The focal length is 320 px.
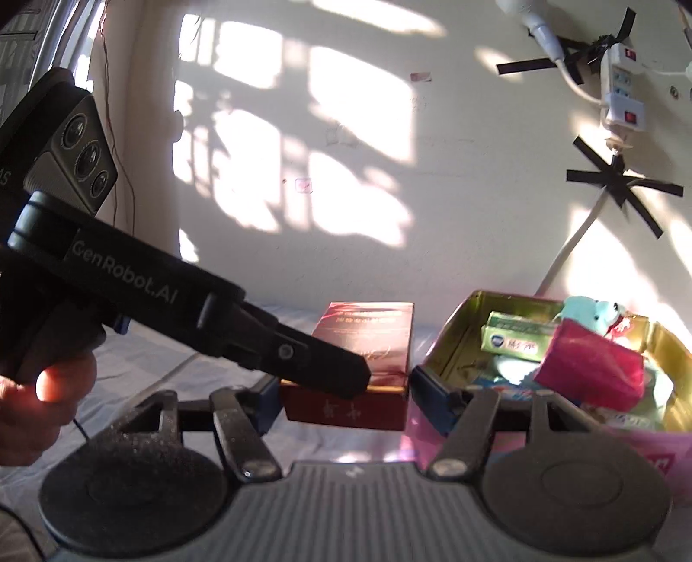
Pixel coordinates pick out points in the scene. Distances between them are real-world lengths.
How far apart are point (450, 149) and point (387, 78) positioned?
0.153m

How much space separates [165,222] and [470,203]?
2.169 feet

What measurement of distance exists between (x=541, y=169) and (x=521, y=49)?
0.199 m

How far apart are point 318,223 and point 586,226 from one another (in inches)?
16.91

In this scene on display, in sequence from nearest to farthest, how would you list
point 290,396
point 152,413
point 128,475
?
1. point 128,475
2. point 152,413
3. point 290,396

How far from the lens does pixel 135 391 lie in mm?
287

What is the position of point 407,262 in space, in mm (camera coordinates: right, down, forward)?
(82, -56, 494)

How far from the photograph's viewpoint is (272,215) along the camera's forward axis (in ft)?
1.818

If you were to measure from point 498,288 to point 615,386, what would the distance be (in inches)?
10.90

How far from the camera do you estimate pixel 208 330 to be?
86 millimetres

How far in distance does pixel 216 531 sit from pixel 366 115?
1.706 ft

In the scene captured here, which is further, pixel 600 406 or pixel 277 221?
pixel 277 221

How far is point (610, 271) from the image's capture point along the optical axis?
0.378m

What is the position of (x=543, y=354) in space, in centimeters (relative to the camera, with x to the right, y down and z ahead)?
(18.7, 5.6, 27.6)

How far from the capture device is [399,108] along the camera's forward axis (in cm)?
42.4

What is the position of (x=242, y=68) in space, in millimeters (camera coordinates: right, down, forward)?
(-215, -445, 478)

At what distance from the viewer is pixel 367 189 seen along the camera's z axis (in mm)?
482

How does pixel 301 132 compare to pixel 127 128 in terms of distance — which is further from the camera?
pixel 127 128

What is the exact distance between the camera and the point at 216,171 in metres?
0.568

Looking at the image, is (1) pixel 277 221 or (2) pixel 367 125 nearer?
(2) pixel 367 125

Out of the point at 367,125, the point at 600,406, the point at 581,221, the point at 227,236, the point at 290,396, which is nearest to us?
the point at 290,396

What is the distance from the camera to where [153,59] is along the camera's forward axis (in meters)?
0.531

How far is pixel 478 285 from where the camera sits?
465mm
